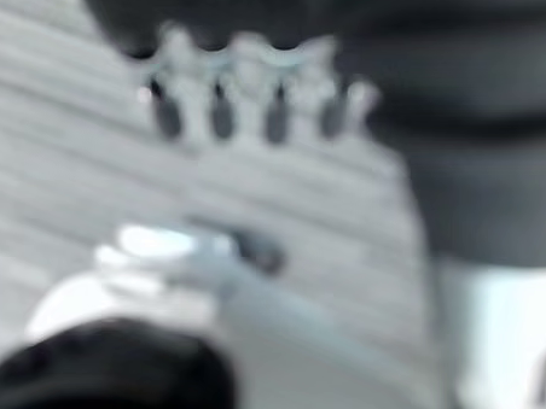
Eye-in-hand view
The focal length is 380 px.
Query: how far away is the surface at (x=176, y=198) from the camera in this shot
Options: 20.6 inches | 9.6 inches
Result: 20.6 inches
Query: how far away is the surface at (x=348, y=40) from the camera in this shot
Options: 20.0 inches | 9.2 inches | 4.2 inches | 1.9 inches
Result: 4.2 inches
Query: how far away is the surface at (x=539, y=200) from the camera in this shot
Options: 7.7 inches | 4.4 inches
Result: 4.4 inches
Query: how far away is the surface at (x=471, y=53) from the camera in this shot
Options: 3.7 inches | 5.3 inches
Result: 3.7 inches
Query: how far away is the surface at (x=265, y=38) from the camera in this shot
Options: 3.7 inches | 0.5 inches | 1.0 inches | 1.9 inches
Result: 3.7 inches
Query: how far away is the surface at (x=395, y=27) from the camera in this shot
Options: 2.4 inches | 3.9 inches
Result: 3.9 inches
